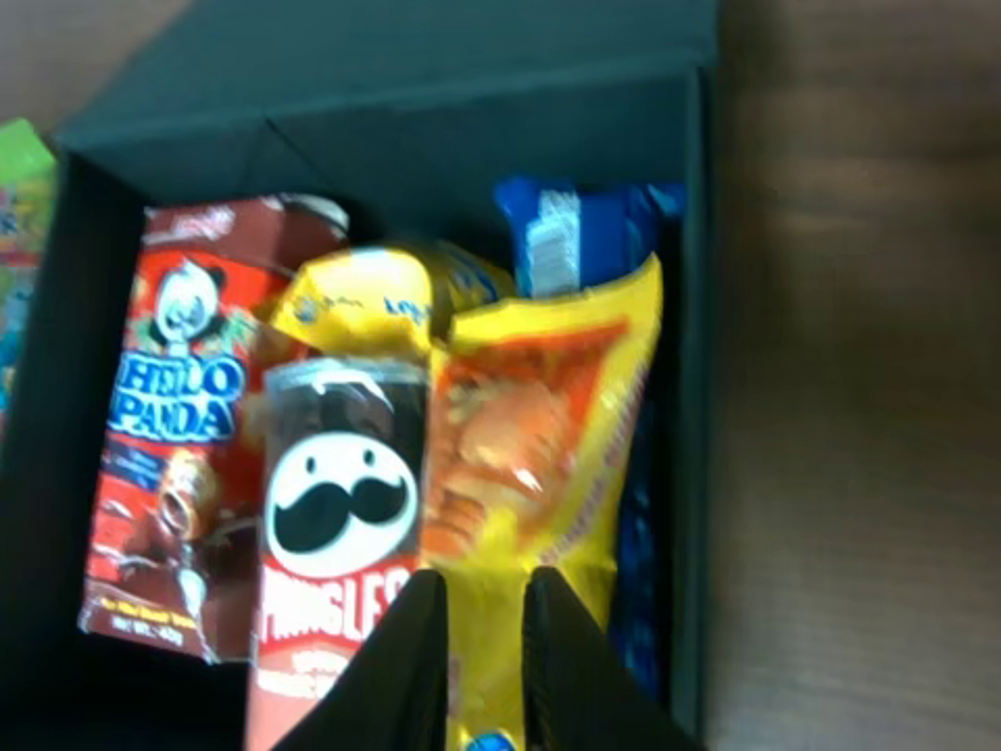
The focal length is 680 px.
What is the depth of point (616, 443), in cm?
14.5
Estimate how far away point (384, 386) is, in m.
0.17
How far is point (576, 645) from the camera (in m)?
0.07
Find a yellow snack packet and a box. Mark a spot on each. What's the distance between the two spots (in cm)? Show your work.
Yellow snack packet: at (541, 366), depth ≈ 15.2 cm
Box: at (384, 103), depth ≈ 18.0 cm
Gap across the image ≈ 8.0 cm
Depth gap = 18.0 - 15.2 = 2.8 cm
Distance = √(gap across the image² + depth gap²) = √(8.0² + 2.8²) = 8.5 cm
